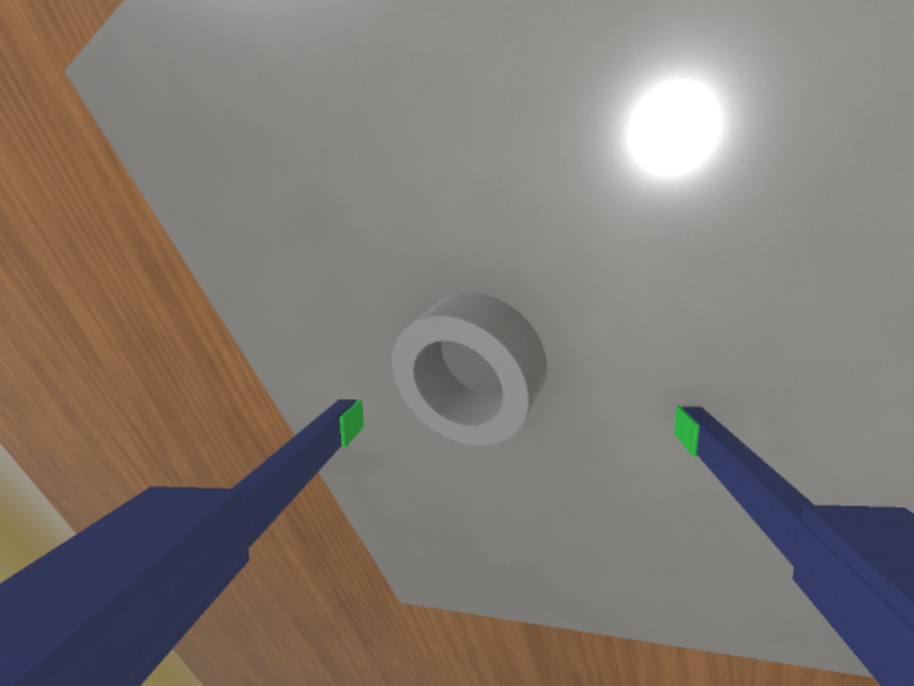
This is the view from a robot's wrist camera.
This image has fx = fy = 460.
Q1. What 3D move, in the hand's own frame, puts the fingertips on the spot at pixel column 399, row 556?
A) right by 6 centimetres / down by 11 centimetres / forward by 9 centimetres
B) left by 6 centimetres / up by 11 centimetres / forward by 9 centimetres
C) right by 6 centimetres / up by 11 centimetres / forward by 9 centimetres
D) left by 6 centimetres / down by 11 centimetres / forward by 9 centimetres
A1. D

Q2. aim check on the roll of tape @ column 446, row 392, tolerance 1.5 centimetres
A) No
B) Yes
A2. A

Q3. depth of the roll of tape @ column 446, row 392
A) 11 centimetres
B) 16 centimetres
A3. B

